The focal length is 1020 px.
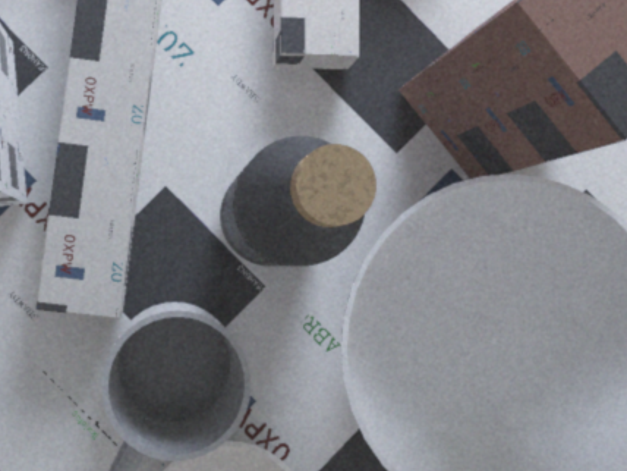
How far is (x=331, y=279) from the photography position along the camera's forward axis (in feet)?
1.990

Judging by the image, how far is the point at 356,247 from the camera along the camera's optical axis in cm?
60.9

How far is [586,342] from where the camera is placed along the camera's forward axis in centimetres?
60.9

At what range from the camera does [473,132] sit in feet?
1.831

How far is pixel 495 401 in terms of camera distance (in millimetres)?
614

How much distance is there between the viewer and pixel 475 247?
1.998ft

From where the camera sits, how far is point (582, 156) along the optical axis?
632mm

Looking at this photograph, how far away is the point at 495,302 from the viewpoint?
24.27 inches

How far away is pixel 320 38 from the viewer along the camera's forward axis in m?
0.571

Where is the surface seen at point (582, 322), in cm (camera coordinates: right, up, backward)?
(15.8, -5.0, -61.0)

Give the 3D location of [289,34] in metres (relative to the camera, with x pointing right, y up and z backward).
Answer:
(-0.014, 0.113, -0.569)
